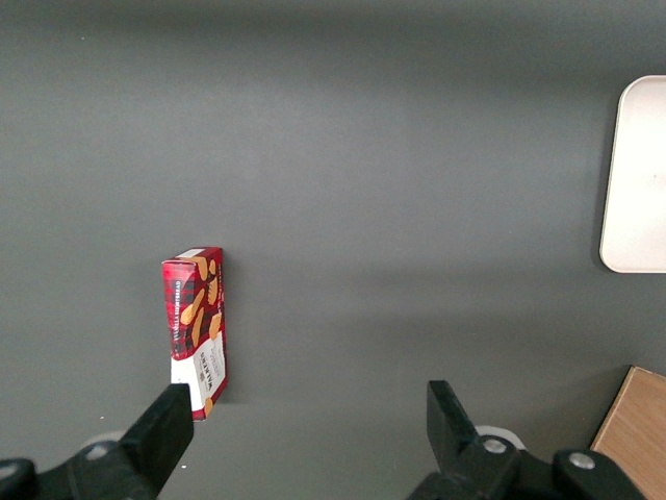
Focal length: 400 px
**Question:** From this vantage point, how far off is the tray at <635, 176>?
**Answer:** 53.3 cm or so.

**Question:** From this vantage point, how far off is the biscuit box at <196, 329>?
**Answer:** 47.4 cm or so.

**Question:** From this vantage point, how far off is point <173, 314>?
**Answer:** 45.4 cm or so.

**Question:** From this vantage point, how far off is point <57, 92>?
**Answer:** 51.0 cm or so.

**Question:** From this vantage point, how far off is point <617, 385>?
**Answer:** 58.2 cm or so.

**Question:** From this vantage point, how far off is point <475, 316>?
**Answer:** 56.3 cm or so.

